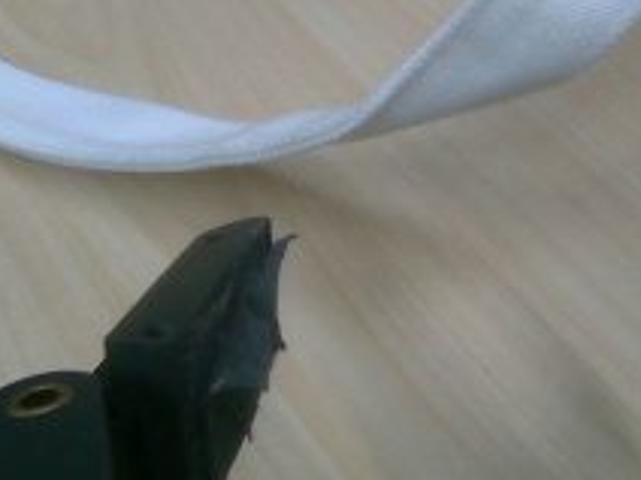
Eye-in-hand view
(1) Quick one: depth of the spot at pixel (x=92, y=200)? Tell me briefly.
Solution: The estimated depth of the spot at pixel (x=92, y=200) from the camera is 16.0cm.
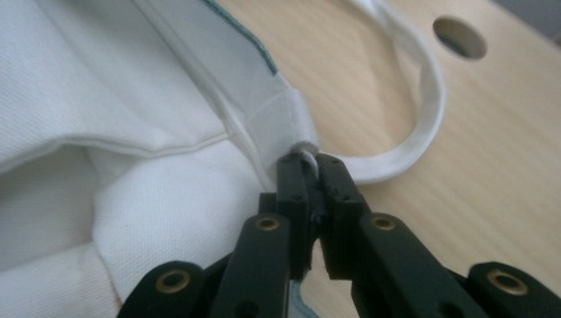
(2) Quick one: depth of the spot at pixel (x=330, y=53)? Tell me briefly.
Solution: The estimated depth of the spot at pixel (x=330, y=53) from the camera is 20.3cm.
